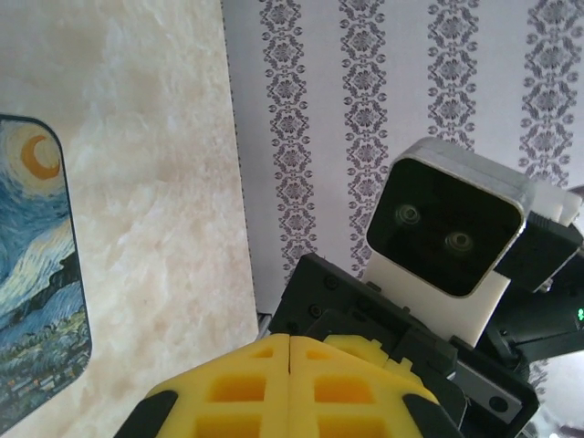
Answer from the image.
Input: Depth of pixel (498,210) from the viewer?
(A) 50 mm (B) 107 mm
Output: (B)
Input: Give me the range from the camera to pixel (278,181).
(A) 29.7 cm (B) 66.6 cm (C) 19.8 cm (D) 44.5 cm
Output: (B)
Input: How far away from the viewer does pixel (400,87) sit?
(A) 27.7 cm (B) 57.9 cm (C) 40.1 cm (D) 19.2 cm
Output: (B)
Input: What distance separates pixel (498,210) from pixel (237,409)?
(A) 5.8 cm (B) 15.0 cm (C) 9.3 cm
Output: (C)
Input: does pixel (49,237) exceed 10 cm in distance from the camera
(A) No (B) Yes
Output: (B)
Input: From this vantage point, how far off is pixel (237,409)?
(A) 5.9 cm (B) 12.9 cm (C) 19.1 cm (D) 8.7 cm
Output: (A)
